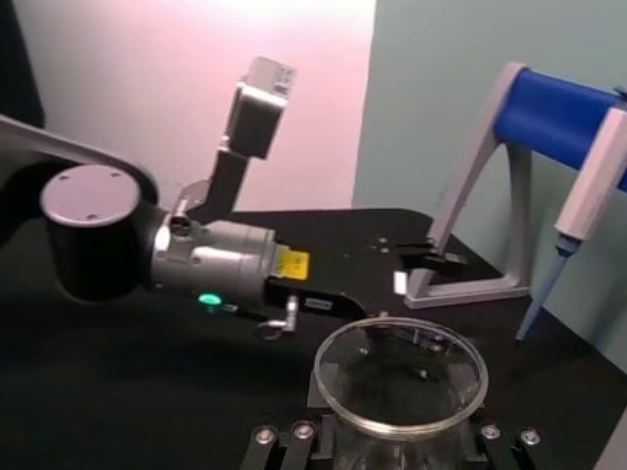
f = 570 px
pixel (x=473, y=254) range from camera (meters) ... 0.78
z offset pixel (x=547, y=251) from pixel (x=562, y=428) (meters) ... 0.19
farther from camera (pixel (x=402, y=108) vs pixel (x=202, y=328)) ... pixel (x=402, y=108)
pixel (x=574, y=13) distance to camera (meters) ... 0.59
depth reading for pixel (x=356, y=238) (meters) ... 0.78
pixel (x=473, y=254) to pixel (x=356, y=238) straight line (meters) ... 0.17
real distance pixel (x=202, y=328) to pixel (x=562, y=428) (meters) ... 0.33
